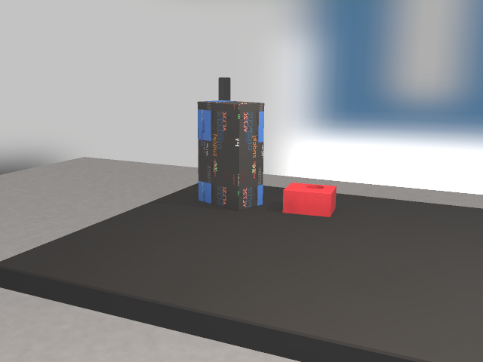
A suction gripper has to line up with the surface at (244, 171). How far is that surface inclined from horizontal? 90°
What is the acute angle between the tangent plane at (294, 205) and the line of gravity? 0°
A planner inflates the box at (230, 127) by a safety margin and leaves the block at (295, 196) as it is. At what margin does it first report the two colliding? 0.047 metres
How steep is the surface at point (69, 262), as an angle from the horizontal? 0°
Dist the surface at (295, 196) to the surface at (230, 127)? 0.162 metres
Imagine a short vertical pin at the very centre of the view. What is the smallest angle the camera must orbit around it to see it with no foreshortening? 12°
